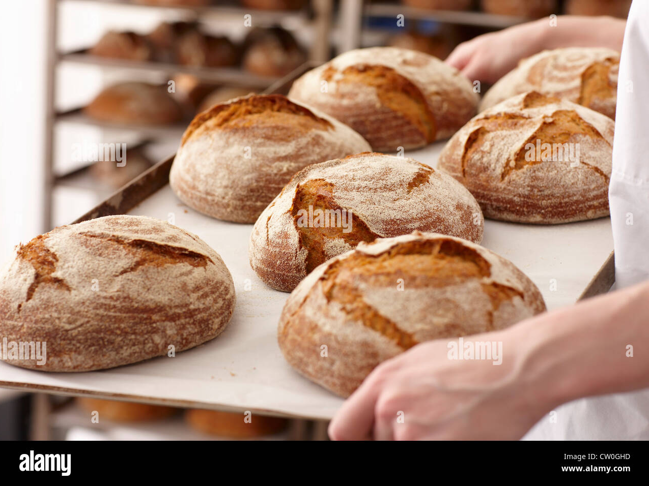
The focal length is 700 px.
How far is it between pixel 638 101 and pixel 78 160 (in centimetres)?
441

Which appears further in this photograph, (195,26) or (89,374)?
(195,26)

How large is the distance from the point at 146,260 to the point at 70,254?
12 centimetres

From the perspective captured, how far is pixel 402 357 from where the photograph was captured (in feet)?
2.64

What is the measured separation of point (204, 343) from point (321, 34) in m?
2.82

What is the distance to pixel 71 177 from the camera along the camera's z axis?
160 inches

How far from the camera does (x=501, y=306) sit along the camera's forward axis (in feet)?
3.28

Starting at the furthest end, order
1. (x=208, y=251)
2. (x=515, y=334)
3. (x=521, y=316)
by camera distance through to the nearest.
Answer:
(x=208, y=251), (x=521, y=316), (x=515, y=334)

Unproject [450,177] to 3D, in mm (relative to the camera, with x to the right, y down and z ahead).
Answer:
(269, -140, 1485)

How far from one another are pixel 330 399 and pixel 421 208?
471 millimetres

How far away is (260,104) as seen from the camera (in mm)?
1715

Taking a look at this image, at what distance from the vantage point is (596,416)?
1.42m

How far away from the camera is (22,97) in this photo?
4399 millimetres

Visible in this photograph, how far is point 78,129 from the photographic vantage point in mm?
4903

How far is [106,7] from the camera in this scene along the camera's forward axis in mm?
4743

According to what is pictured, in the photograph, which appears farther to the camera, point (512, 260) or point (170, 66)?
point (170, 66)

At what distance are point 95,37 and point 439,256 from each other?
14.1 ft

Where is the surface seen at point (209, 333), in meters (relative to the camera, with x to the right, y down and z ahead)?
(-0.19, 0.15, 1.15)

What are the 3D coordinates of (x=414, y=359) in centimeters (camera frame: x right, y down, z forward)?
(10, 13, 79)

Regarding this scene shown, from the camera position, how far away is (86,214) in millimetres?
1453

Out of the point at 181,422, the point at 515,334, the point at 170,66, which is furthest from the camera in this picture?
the point at 170,66

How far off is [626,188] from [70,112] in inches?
140

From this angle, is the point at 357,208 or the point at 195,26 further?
the point at 195,26
